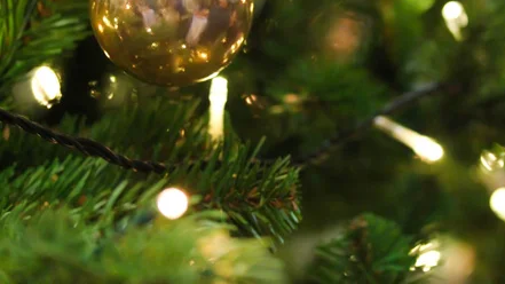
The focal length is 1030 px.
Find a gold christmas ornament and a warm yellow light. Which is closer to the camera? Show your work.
Gold christmas ornament: at (171, 1), depth ≈ 34.9 cm
Warm yellow light: at (411, 139), depth ≈ 44.0 cm
Depths: 34.9 < 44.0
Closer to the camera: gold christmas ornament
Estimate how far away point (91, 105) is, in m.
0.423
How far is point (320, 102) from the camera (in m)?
0.446
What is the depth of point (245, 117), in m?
0.432
